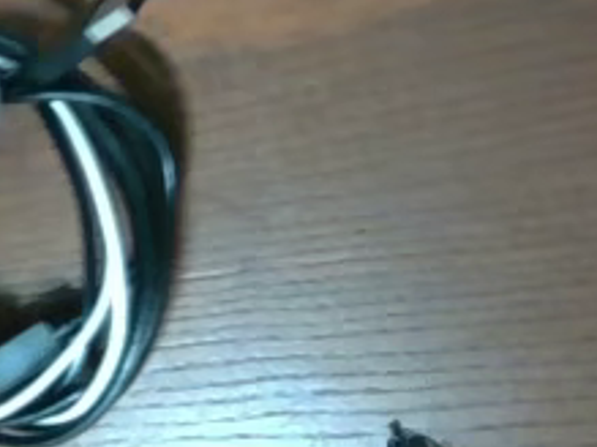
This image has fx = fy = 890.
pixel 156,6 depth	9.4 inches
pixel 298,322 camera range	9.7 inches
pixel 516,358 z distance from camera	9.5 inches
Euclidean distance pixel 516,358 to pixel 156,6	5.1 inches
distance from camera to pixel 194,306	9.8 inches
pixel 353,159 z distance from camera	9.4 inches
